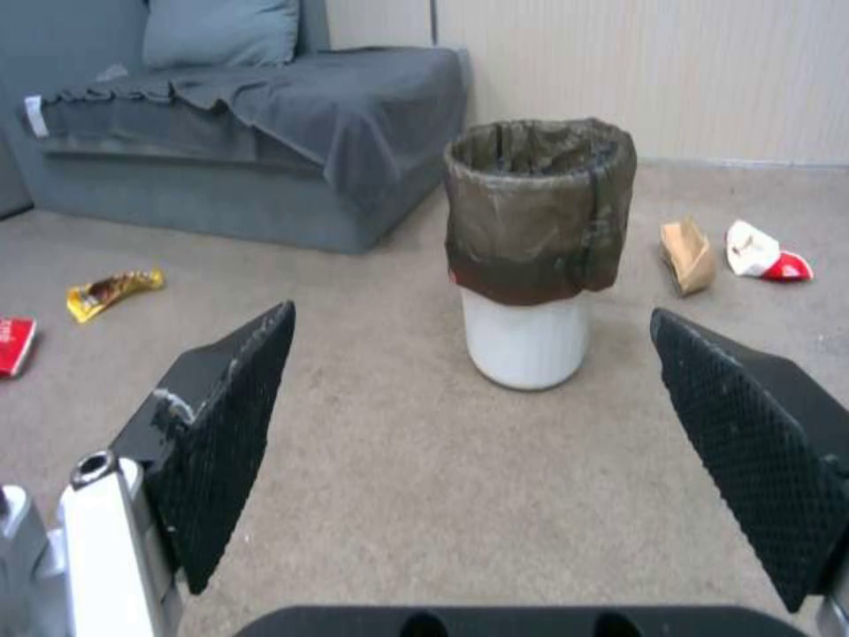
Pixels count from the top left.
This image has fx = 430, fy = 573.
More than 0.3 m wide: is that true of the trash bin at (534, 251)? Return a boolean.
False
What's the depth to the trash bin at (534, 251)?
The camera sees the trash bin at (534, 251) at a depth of 55.2 cm.
